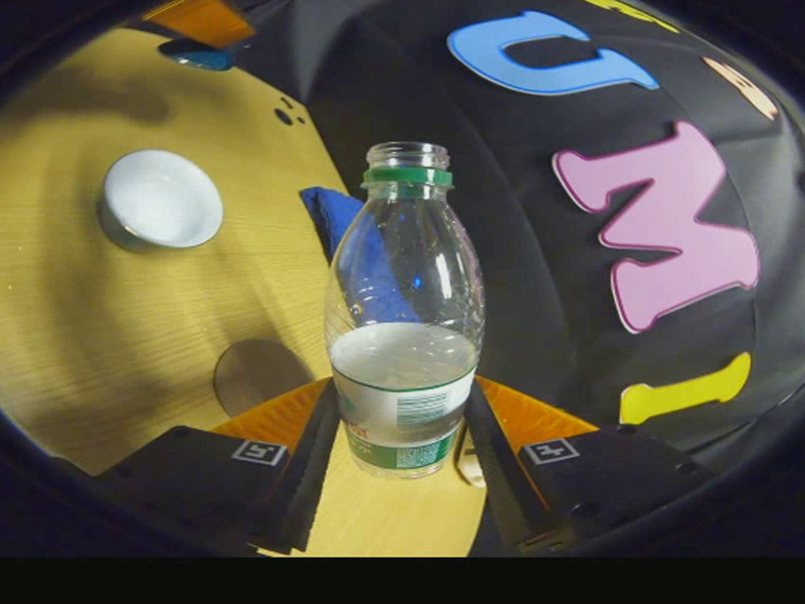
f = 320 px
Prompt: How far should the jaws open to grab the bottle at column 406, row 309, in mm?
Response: 57 mm

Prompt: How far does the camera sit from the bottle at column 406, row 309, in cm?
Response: 10.1 cm

